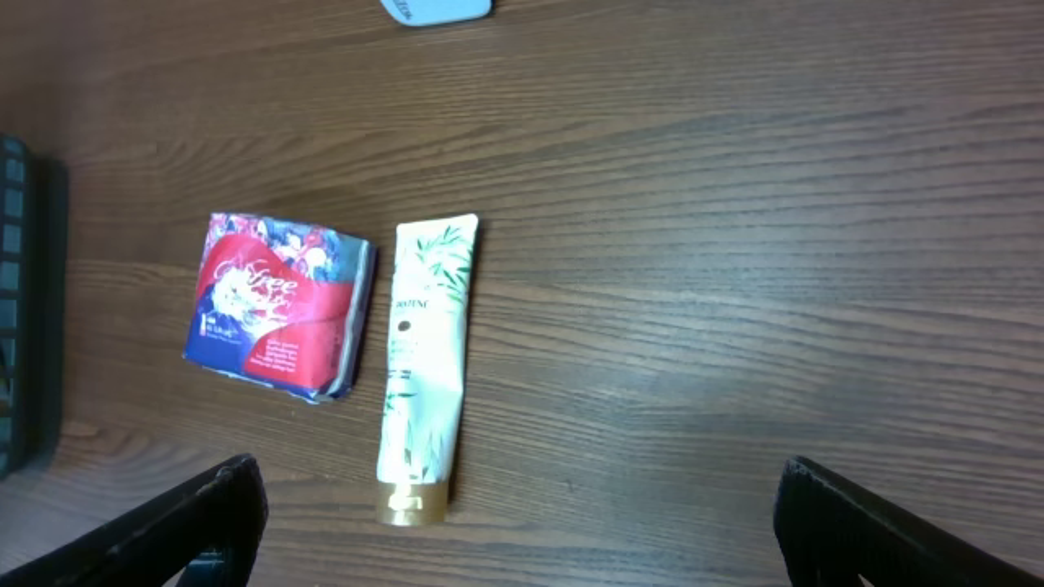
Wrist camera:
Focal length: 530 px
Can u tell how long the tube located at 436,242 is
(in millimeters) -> Approx. 208 millimeters.
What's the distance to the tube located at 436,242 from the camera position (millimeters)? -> Approx. 382 millimeters.
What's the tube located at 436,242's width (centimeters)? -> Approx. 5.2 centimeters.
